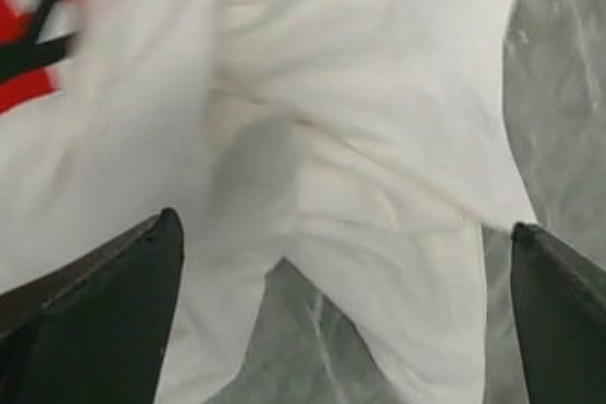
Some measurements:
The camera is 303 mm above the table.
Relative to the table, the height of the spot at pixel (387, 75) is 16 mm.
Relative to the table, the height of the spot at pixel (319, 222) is 0 mm.
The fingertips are 163 mm off the table.
